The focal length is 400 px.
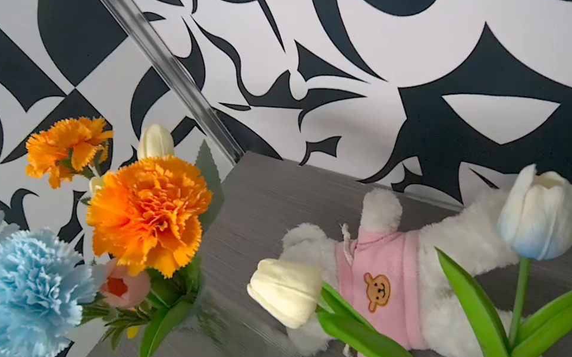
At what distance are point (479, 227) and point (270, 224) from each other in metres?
0.39

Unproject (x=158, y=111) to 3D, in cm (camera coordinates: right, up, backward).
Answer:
(-24.1, 11.8, -80.6)

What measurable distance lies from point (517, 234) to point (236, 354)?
328mm

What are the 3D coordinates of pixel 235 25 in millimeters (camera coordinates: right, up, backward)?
(-67, 200, -588)

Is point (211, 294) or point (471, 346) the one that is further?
point (211, 294)

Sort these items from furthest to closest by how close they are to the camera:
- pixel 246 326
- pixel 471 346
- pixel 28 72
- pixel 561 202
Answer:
pixel 28 72 > pixel 246 326 > pixel 471 346 > pixel 561 202

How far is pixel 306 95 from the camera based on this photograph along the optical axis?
1.983 feet

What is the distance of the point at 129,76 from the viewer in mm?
763

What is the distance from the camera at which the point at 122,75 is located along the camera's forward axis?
758 mm

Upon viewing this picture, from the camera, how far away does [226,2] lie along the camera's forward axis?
560mm

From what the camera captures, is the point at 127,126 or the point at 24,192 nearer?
the point at 24,192

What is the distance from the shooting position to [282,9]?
0.50 meters

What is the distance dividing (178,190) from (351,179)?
445mm

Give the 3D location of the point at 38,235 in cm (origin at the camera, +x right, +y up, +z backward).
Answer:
(-14.1, -3.2, -24.5)

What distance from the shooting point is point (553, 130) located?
14.66 inches

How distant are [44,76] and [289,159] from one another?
16.48 inches

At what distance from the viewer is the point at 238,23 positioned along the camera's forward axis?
57.7 centimetres

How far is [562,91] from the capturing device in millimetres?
341

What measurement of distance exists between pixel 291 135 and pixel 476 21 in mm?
408

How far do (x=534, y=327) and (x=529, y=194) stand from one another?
88mm

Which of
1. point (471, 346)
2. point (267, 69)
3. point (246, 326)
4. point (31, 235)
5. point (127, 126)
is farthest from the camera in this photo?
point (127, 126)

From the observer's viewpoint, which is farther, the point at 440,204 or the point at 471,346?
the point at 440,204

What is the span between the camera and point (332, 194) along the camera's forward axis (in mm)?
669
